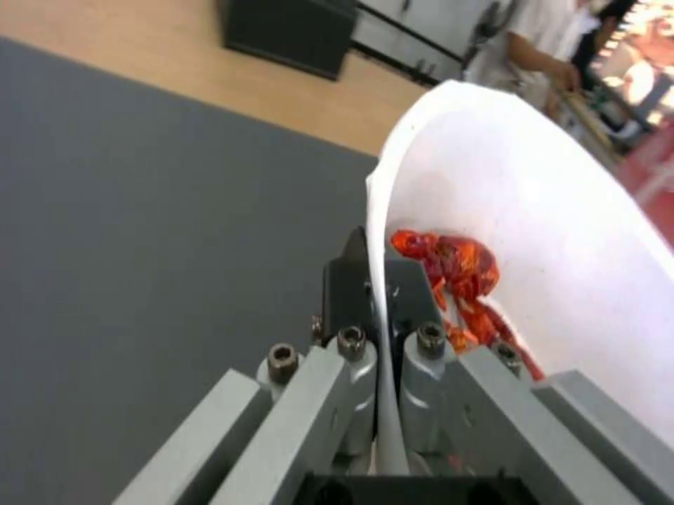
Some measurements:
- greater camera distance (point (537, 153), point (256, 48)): point (256, 48)
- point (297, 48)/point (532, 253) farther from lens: point (297, 48)
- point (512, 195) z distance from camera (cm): 21.2
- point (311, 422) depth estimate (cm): 7.3
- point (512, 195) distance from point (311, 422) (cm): 18.9
